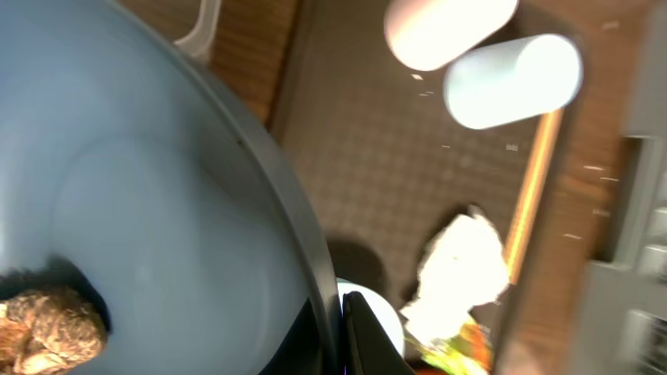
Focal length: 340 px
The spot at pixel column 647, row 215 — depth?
35 centimetres.

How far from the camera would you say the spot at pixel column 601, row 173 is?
39 centimetres.

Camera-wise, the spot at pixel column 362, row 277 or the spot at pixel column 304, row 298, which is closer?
The spot at pixel column 304, row 298.

